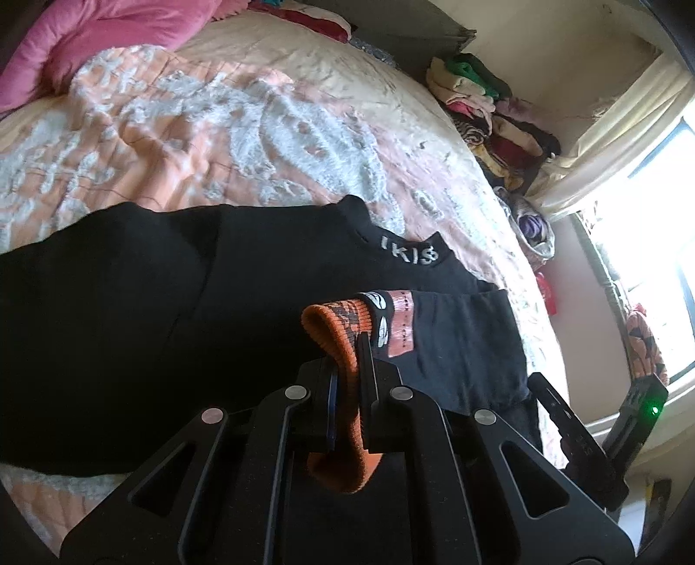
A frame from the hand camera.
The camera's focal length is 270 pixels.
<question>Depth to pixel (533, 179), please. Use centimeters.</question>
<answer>approx. 144.3 centimeters</answer>
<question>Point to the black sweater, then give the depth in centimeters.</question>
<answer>(130, 304), 10.5 centimeters</answer>
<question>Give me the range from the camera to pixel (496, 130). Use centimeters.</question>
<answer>approx. 127.5 centimeters</answer>
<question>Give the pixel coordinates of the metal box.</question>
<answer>not in frame</answer>
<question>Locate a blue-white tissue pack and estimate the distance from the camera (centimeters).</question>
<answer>not in this picture</answer>
